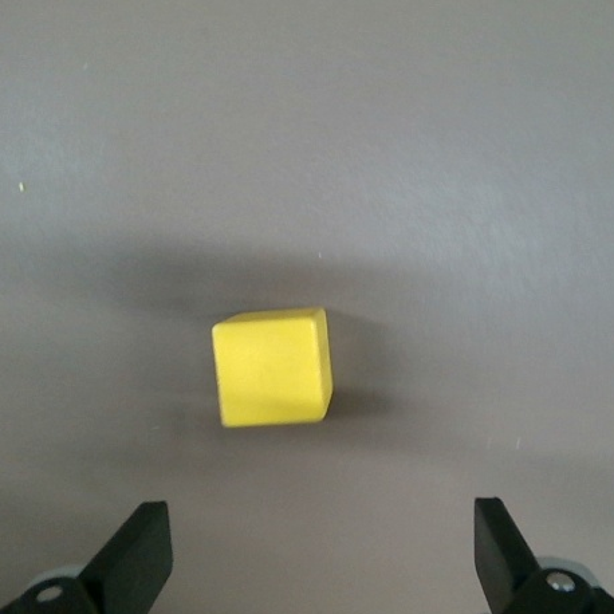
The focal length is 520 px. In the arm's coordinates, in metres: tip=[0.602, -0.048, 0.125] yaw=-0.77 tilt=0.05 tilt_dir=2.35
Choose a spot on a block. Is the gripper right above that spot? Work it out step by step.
Block: at (270, 365)
Where the gripper would land: (347, 403)
Gap right in the picture ~ -0.035 m
Gap up in the picture ~ 0.030 m
Picture right, in the arm's axes = (cos(yaw), sin(yaw)) = (cos(-0.77), sin(-0.77)) = (0.718, -0.696)
Picture up, in the arm's axes = (-sin(yaw), cos(yaw)) = (0.696, 0.718)
Move = gap right * picture right + gap up * picture up = -0.035 * (0.718, -0.696) + 0.030 * (0.696, 0.718) = (-0.004, 0.046) m
Goal = tip + move = (0.602, -0.048) + (-0.004, 0.046) = (0.598, -0.002) m
Distance to move = sqrt((-0.004)**2 + 0.046**2) = 0.046 m
Lined up (within 0.02 m)? 0.046 >= 0.02, so no
